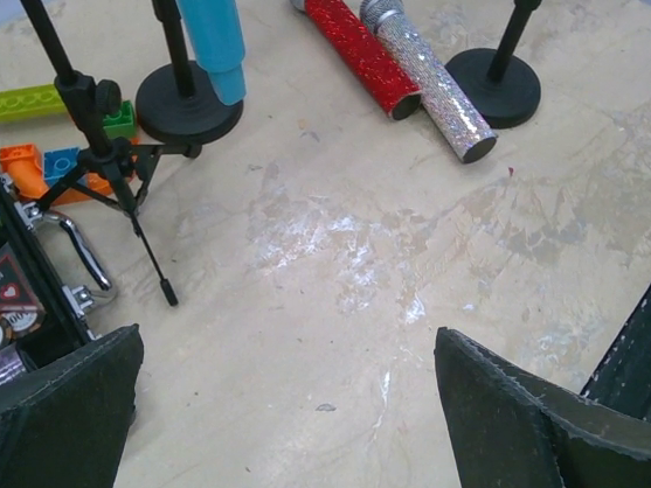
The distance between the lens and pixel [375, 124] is 0.529 meters.
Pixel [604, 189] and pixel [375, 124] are 0.239 meters apart.
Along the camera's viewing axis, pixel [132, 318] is 0.407 meters out.
